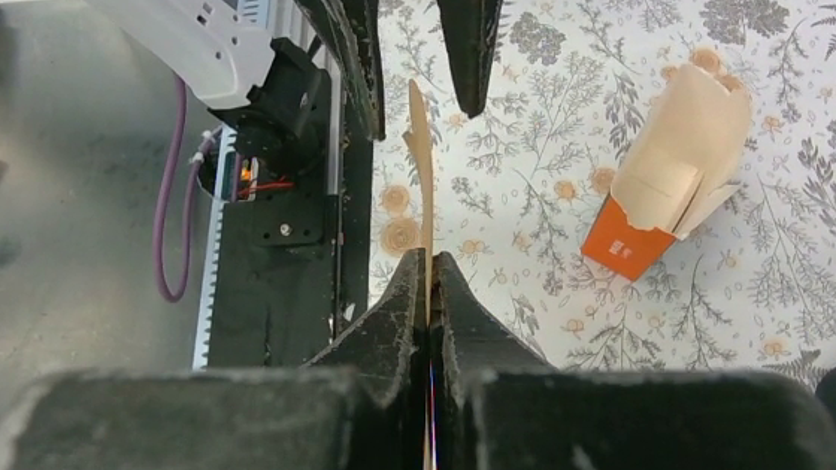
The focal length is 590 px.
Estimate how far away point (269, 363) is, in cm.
51.6
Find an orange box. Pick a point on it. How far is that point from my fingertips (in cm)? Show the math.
Where the fingertips would meet: pixel (428, 265), depth ≈ 14.9 cm
Orange box: pixel (669, 185), depth ≈ 54.7 cm
Forward = object depth − fingertip depth = 54.7 − 14.9 = 39.8 cm
Right of the fingertips ≈ 22.1 cm
Down from the fingertips ≈ -2.7 cm
Straight-line distance = √(forward² + right² + down²) = √(39.8² + 22.1² + (-2.7)²) = 45.6 cm
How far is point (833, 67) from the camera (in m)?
0.582
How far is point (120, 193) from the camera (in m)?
0.601
